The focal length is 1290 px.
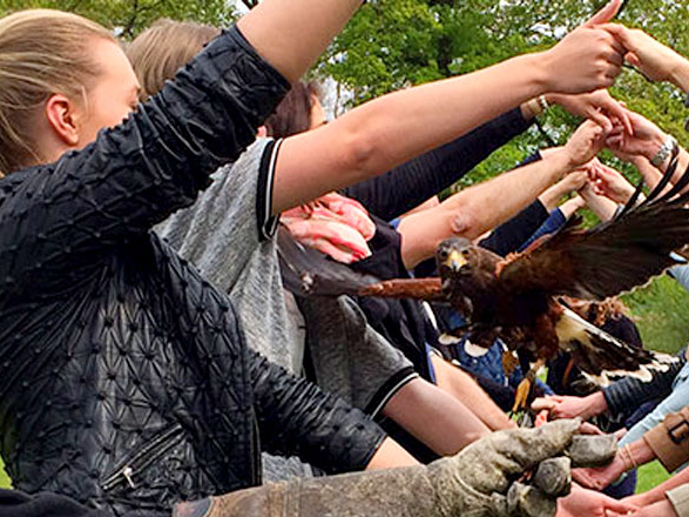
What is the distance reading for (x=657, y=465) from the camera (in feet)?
39.1

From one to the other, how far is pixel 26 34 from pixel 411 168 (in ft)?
6.09

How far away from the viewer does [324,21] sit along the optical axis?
6.66 feet

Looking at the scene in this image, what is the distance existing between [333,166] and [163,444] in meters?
0.56

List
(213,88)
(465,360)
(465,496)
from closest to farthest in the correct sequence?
(465,496) < (213,88) < (465,360)

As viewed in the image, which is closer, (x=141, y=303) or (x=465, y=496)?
(x=465, y=496)

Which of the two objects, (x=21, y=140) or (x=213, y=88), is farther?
(x=21, y=140)

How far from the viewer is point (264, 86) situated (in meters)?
1.97

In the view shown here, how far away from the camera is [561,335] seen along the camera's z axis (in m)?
3.56

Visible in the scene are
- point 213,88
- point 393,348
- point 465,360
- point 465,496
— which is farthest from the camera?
point 465,360

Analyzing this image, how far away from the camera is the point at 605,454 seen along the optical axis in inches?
65.0

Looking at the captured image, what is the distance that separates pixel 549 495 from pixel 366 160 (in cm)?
84

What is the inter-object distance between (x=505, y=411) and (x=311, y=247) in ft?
5.15

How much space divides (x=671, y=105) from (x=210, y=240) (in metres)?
14.0

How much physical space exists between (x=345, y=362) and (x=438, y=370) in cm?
89

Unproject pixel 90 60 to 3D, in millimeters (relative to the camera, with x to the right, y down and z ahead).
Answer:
(-474, -373, 2501)

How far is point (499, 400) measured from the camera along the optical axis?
15.4 feet

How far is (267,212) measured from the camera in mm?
2410

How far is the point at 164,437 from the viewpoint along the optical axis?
7.10ft

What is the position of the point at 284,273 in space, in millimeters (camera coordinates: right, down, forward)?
(-141, 35, 3117)

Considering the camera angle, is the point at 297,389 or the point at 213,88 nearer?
the point at 213,88

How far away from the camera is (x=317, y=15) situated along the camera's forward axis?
79.5 inches

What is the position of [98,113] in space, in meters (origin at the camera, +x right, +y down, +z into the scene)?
(-0.46, -0.27, 2.49)
